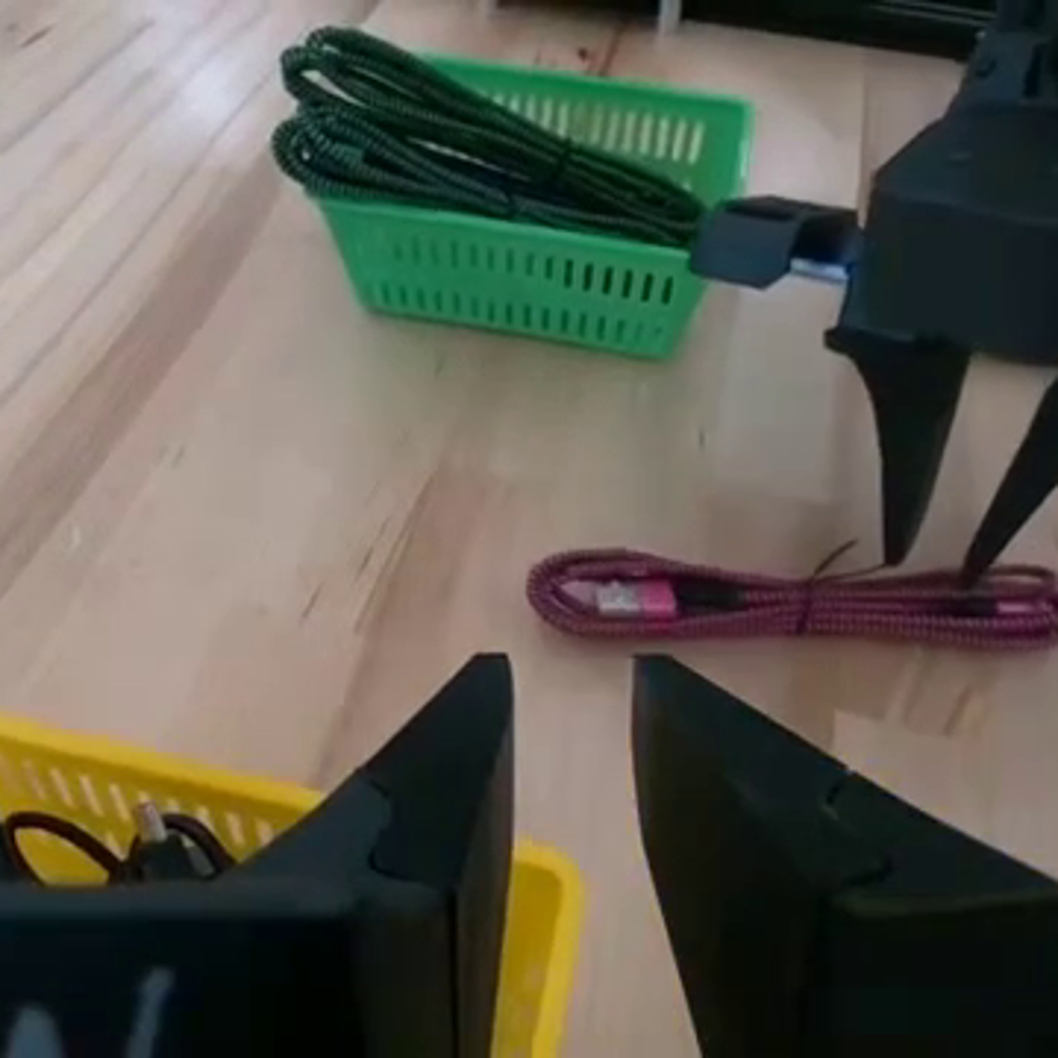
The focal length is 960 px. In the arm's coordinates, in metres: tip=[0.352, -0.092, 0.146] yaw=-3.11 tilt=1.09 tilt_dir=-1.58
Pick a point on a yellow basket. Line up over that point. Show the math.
Yellow basket: at (57, 774)
Spot straight below the gripper: (493, 1049)
Gap right in the image: about -0.099 m
Gap up in the image: about 0.041 m
Image right, in the arm's axes = (cos(yaw), sin(yaw)) = (cos(-3.11), sin(-3.11)) = (-1.000, -0.032)
Image up, in the arm's axes = (-sin(yaw), cos(yaw)) = (0.032, -1.000)
Move = gap right * image right + gap up * image up = -0.099 * (-1.000, -0.032) + 0.041 * (0.032, -1.000) = (0.100, -0.038) m
Target = tip + move = (0.352, -0.092) + (0.100, -0.038) = (0.452, -0.130) m
Length of the move = sqrt(0.100^2 + (-0.038)^2) = 0.107 m
Already lined up (within 0.02 m)? 0.107 >= 0.02, so no
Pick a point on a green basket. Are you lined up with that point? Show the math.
Green basket: at (592, 292)
Spot straight below the gripper: (493, 1049)
Gap right in the image: about 0.031 m
Gap up in the image: about 0.235 m
Image right, in the arm's axes = (cos(yaw), sin(yaw)) = (cos(-3.11), sin(-3.11)) = (-1.000, -0.032)
Image up, in the arm's axes = (-sin(yaw), cos(yaw)) = (0.032, -1.000)
Move = gap right * image right + gap up * image up = 0.031 * (-1.000, -0.032) + 0.235 * (0.032, -1.000) = (-0.023, -0.236) m
Target = tip + move = (0.352, -0.092) + (-0.023, -0.236) = (0.329, -0.328) m
Length of the move = sqrt((-0.023)^2 + (-0.236)^2) = 0.237 m
Lined up (within 0.02 m)? 0.237 >= 0.02, so no
